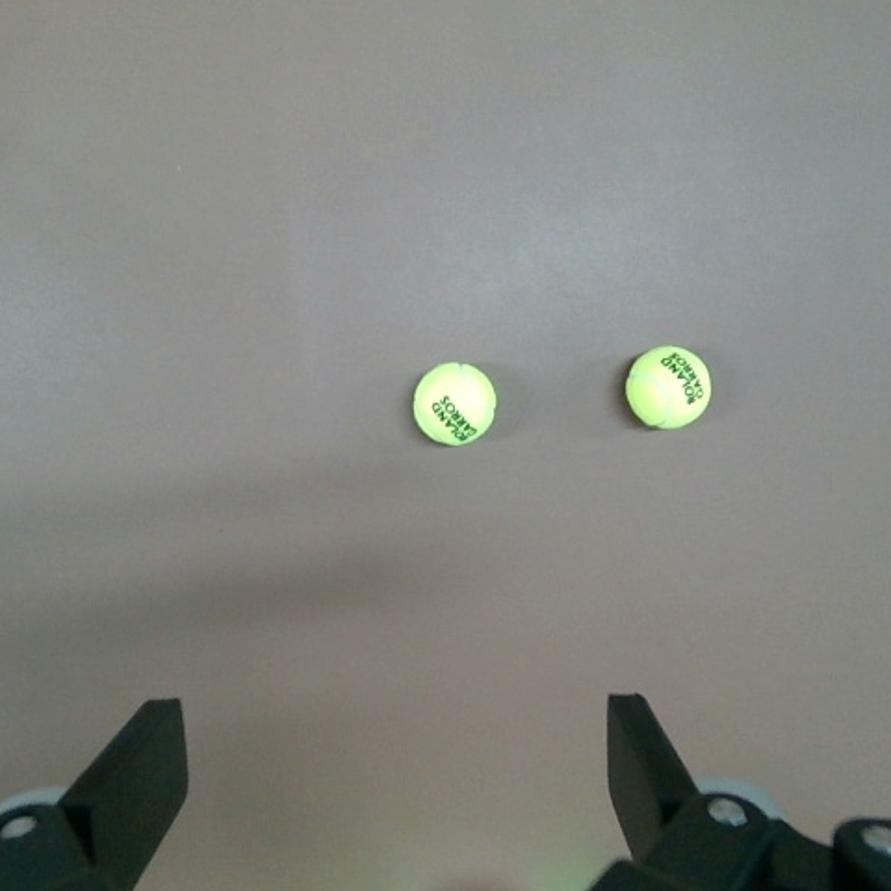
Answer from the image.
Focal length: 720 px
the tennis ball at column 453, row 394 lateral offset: 23 mm right
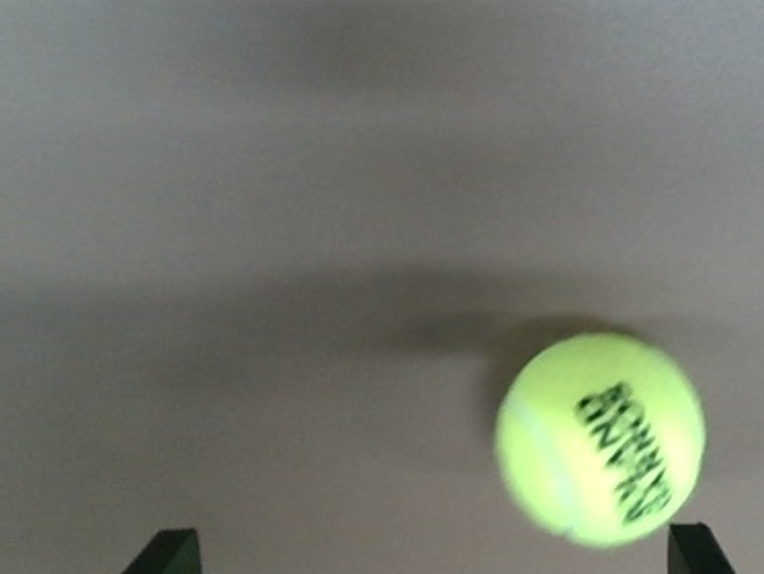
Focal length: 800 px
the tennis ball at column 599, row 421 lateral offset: 45 mm right
